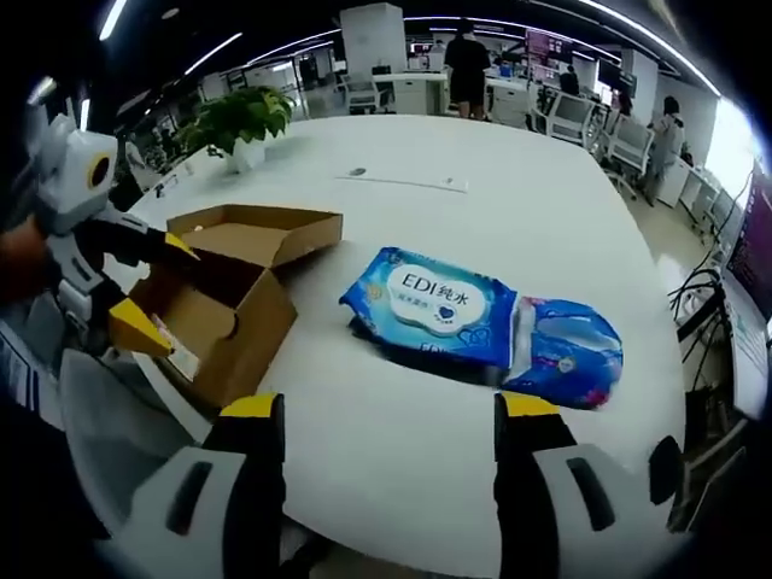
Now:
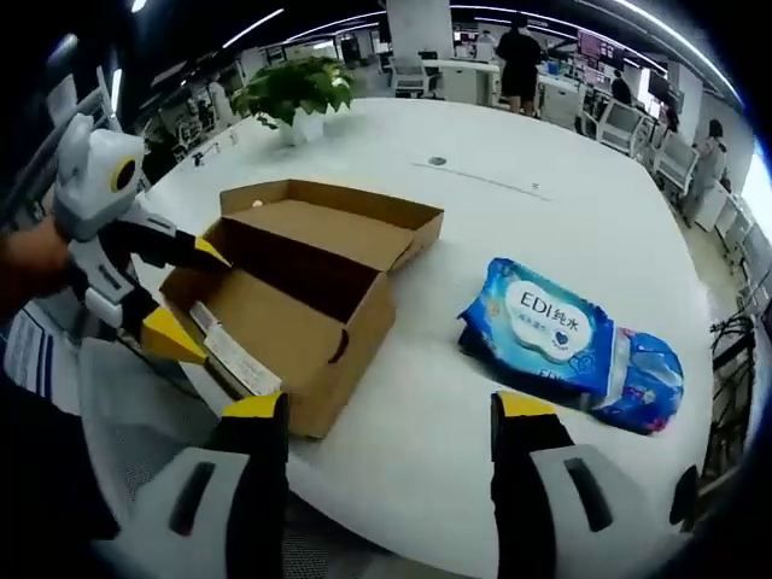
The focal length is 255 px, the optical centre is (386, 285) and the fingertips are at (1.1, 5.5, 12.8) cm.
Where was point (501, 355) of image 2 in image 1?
[380, 332]
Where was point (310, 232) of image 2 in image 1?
[229, 246]
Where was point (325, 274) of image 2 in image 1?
[238, 278]
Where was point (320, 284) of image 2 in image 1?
[238, 288]
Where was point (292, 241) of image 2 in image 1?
[215, 254]
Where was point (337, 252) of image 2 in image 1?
[241, 258]
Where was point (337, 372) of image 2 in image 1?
[234, 352]
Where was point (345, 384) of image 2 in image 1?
[244, 367]
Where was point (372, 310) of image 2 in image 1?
[261, 301]
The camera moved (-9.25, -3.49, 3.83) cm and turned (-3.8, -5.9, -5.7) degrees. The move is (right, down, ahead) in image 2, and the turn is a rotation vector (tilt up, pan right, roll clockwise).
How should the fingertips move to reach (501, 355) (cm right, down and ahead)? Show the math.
Same point in image 1: (380, 332)
Lens distortion: too large to triangulate
Depth by eye ≈ 21.8 cm
Right of the camera ≈ 10.9 cm
Down from the camera ≈ 6.7 cm
Offset = (right, down, depth) - fingertips = (10.9, 6.7, 21.8) - (1.1, 5.5, 12.8) = (9.8, 1.2, 9.0) cm
Is that point where the fingertips would close? no
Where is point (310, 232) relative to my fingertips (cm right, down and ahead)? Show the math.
Same point in image 1: (229, 246)
Lens distortion: too large to triangulate
Depth by eye ≈ 29.0 cm
Right of the camera ≈ -9.1 cm
Down from the camera ≈ -6.3 cm
Offset = (right, down, depth) - fingertips = (-9.1, -6.3, 29.0) - (1.1, 5.5, 12.8) = (-10.2, -11.8, 16.2) cm
Is that point where the fingertips would close? no
